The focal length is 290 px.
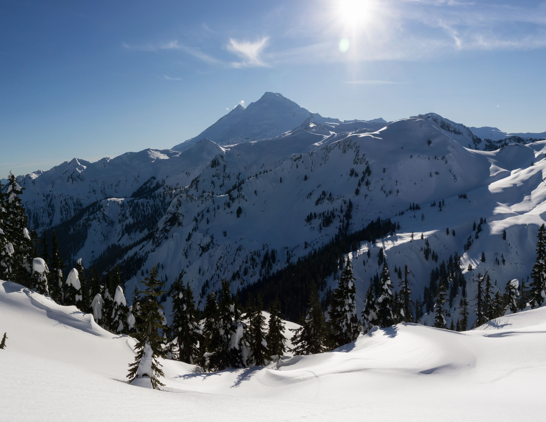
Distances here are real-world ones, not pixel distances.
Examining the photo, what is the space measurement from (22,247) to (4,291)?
16633 mm

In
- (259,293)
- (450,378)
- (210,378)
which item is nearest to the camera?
(450,378)

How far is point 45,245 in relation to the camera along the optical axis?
4147cm

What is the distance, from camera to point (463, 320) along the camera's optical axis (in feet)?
197

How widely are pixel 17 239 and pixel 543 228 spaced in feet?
230

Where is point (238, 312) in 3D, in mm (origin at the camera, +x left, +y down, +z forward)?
(3937, 11716, 33031)

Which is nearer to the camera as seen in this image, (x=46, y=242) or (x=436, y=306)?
(x=46, y=242)

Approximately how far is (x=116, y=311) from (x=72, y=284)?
22.6 ft

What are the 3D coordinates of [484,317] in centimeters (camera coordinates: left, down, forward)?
(-3984, 2015, 5381)

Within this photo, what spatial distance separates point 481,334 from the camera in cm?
1841

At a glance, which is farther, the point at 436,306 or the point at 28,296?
the point at 436,306

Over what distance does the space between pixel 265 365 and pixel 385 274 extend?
70.7 ft

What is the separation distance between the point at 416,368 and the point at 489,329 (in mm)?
11627

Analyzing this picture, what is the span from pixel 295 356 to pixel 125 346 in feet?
58.3

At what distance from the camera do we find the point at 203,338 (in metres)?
40.7

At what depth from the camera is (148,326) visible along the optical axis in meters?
16.3

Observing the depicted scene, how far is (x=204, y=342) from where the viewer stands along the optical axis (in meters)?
36.0

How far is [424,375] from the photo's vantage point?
42.3 ft

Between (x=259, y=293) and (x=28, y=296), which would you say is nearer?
(x=28, y=296)

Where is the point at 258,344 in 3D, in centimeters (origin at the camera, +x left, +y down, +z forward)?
(171, 1582, 3378)

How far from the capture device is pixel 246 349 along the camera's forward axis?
33.2m

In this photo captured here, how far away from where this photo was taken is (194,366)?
3083cm

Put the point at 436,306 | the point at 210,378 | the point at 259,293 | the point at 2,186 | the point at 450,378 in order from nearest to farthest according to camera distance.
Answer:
the point at 450,378, the point at 210,378, the point at 259,293, the point at 2,186, the point at 436,306
